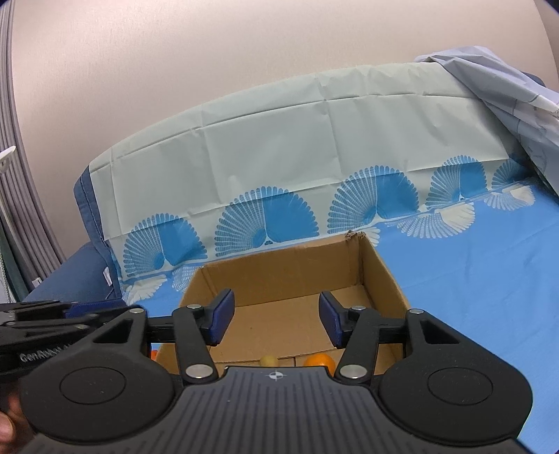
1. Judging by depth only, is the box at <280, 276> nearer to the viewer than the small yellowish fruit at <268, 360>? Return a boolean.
False
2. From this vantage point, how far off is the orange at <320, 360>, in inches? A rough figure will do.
11 inches.
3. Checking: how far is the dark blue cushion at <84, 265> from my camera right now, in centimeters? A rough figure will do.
59 centimeters.
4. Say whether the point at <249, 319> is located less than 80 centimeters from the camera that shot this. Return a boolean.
True
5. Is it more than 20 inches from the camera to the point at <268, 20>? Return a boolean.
True
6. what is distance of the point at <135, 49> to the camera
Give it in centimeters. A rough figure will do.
63 centimeters.
